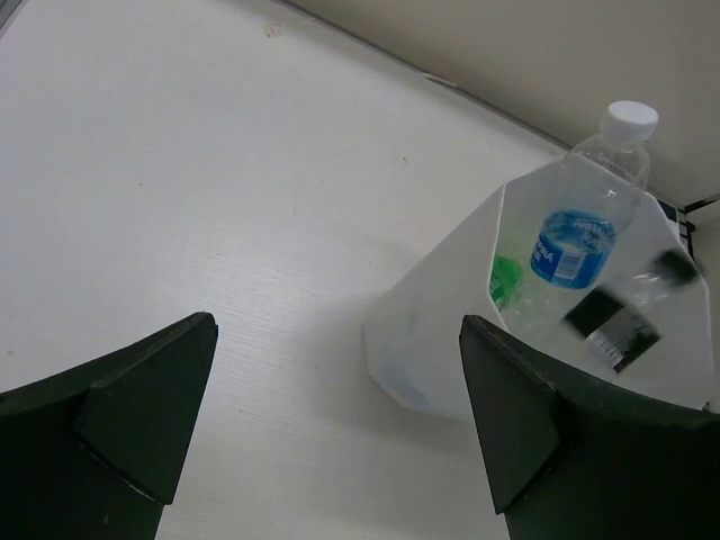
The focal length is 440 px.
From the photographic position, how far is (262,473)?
46.2cm

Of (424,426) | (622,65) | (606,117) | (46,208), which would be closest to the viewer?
(606,117)

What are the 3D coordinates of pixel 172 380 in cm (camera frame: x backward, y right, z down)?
(-11.4, -4.6, 2.8)

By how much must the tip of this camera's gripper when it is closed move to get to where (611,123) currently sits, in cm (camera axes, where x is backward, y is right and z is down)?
(-14.5, 18.0, -11.8)

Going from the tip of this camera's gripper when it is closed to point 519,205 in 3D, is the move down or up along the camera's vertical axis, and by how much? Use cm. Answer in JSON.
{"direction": "up", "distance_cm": 7.5}

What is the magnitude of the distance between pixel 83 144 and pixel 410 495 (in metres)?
0.547

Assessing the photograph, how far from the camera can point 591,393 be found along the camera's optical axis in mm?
81

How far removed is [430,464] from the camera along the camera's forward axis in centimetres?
53.1

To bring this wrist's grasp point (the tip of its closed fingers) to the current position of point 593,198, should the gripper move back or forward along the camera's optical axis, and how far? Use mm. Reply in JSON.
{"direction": "forward", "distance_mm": 189}

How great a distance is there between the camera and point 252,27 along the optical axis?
2.018ft

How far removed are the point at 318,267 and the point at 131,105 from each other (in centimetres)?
29.6

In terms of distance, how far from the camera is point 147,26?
558 mm

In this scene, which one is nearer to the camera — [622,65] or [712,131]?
[622,65]

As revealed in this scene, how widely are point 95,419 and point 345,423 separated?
454 mm

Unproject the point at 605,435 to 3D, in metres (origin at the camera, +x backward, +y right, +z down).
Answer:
(-0.066, 0.038, 0.024)

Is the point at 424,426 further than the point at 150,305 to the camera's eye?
Yes

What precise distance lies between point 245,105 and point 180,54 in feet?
0.337

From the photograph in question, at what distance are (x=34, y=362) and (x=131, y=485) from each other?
415mm

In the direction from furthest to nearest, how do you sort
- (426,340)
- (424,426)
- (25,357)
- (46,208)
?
(424,426)
(46,208)
(25,357)
(426,340)

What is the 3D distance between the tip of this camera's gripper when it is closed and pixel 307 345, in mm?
378

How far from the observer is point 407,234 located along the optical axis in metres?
0.614

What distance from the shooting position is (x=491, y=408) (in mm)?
118

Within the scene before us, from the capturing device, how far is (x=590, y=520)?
2.90 inches

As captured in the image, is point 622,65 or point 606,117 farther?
point 622,65

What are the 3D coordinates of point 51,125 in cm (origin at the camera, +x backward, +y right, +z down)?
(-48.4, -33.3, -16.5)

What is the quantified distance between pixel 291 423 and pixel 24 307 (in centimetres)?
29.3

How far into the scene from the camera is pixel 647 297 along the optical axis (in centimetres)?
38.9
